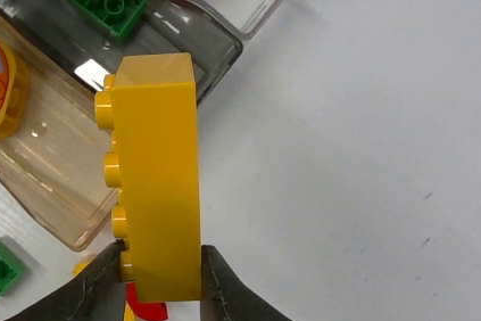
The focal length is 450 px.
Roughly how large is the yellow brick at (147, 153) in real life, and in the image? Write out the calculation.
Actual size ≈ 7.2 cm
Opposite edges: (142, 55), (157, 301)
Size in the image = √((157 − 142)² + (301 − 55)²) = 246 px
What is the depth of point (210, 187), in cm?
33.7
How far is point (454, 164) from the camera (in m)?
0.351
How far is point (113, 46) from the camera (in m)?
0.324
